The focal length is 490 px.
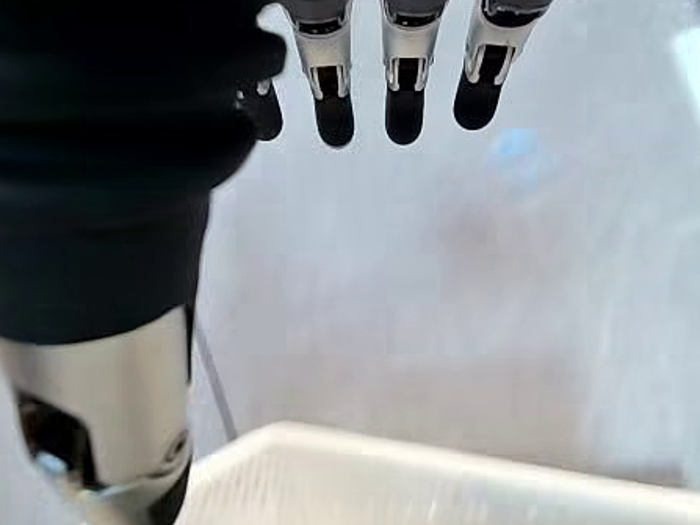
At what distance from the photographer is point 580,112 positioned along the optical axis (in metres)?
0.470

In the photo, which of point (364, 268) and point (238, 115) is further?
point (364, 268)

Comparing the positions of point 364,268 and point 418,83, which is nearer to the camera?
point 418,83

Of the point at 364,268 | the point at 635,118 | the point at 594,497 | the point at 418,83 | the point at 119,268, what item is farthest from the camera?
the point at 364,268

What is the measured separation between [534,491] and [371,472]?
144 mm

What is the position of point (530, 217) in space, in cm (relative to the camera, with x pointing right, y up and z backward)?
(18.4, 4.6, -50.0)

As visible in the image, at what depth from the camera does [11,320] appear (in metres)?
0.068

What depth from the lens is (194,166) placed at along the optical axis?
6.3 cm

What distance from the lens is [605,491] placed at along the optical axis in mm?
255

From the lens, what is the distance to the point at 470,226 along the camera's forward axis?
20.78 inches

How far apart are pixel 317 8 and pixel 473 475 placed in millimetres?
288

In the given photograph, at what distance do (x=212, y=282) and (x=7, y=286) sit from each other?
0.655 meters

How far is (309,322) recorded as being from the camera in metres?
0.631

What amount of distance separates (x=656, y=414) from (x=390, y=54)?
46.7 cm

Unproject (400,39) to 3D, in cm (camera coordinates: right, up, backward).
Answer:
(1.4, 6.4, -14.1)

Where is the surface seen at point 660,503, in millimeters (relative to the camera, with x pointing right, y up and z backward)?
(147, -115, -235)

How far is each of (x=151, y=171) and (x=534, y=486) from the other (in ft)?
0.963

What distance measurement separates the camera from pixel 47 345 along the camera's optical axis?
7.0 cm

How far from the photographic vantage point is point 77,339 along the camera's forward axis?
7.0 cm

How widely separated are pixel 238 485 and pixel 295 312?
0.245 m

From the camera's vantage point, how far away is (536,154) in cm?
49.2

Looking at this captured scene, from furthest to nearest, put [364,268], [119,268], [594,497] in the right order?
[364,268] > [594,497] > [119,268]
